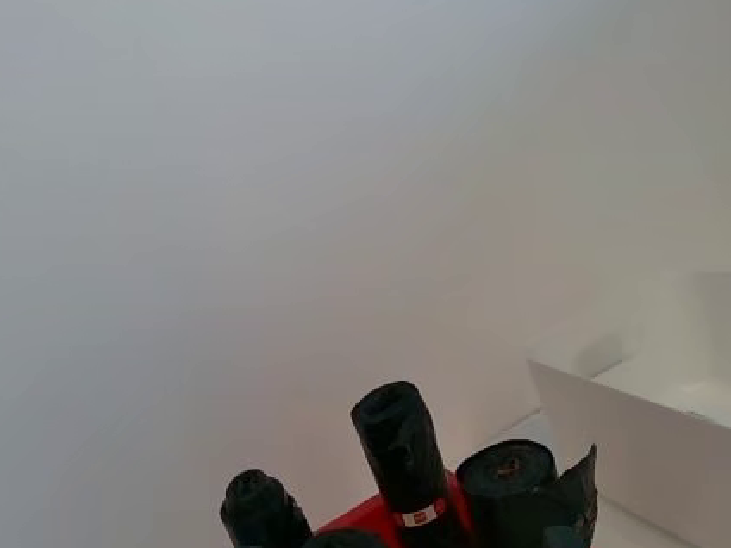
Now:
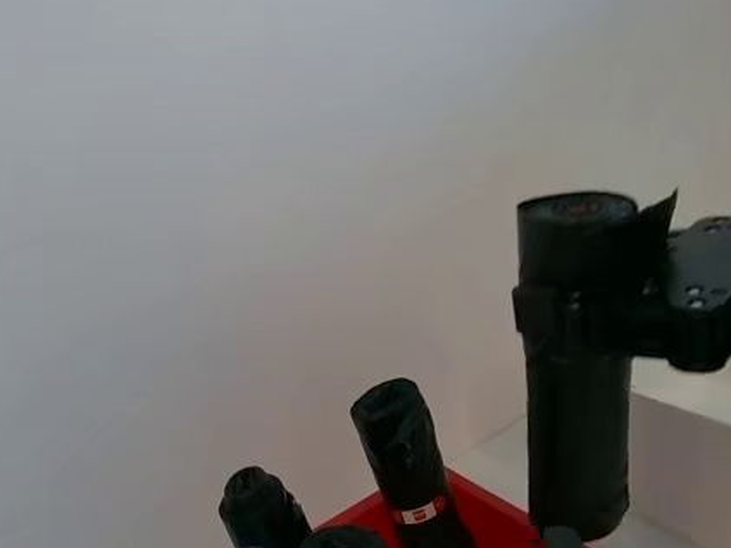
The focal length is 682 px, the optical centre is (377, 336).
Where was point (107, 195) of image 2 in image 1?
[108, 199]
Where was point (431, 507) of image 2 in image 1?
[432, 510]
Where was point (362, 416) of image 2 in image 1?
[363, 418]
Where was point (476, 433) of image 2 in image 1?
[476, 435]
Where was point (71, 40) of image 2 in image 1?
[72, 45]
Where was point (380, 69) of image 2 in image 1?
[379, 73]
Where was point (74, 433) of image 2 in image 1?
[76, 436]
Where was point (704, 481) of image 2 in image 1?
[703, 483]
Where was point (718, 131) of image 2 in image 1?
[716, 134]
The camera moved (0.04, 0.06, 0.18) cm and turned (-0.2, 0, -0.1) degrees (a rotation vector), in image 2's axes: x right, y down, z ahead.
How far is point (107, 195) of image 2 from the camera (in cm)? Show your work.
Match in image 1: (108, 199)
Lens distortion: small
With the camera's turn undone = (108, 199) rotated by (0.2, 0, 0.1) degrees = (108, 196)
Parallax in x = 108 − 107 = 1 px, too small to triangulate
Depth ≈ 45.4 cm
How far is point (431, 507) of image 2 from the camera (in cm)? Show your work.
Match in image 1: (432, 510)
Lens distortion: small
With the camera's turn undone = (432, 510) rotated by (0.2, 0, 0.1) degrees = (432, 508)
Parallax in x = 432 − 431 = 1 px, too small to triangulate
Depth ≈ 41.7 cm
